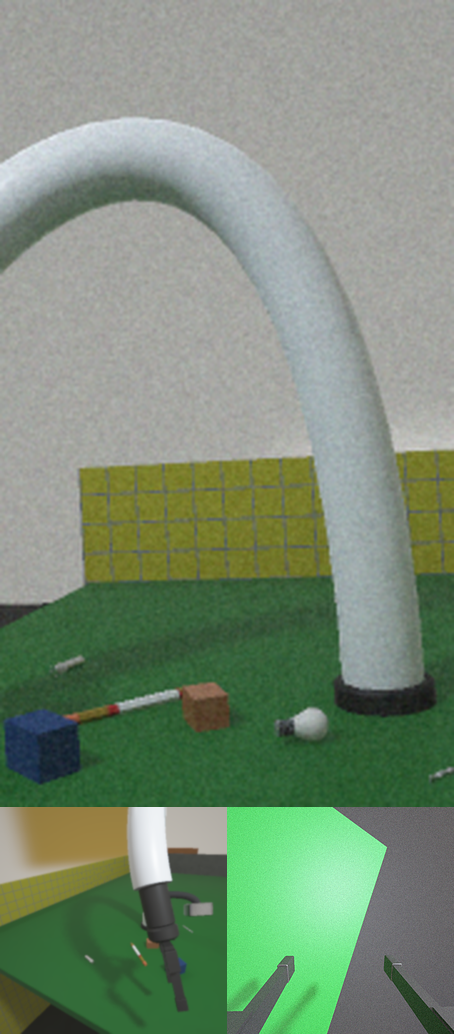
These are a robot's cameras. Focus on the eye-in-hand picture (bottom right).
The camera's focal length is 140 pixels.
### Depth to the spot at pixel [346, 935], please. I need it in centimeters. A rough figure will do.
about 28 cm

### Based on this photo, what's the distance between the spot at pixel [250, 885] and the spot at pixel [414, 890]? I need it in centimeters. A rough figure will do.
about 152 cm

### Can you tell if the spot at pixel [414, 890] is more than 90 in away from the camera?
no

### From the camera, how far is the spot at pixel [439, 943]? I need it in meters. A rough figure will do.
about 1.50 m

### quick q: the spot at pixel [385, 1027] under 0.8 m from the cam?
no

